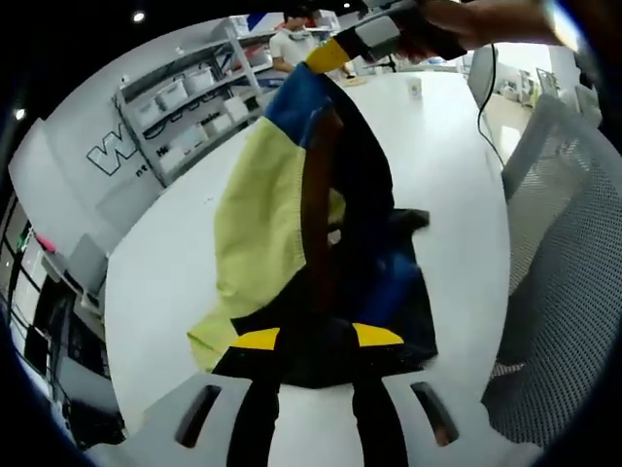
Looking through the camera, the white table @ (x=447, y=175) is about 25.8 centimeters away.
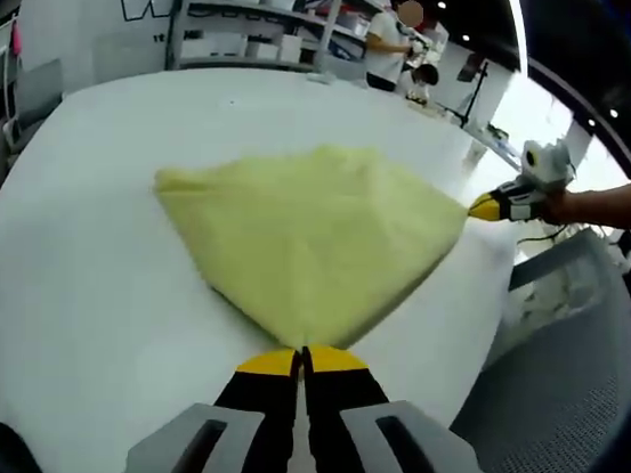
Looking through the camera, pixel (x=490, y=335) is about 18.8 centimeters away.
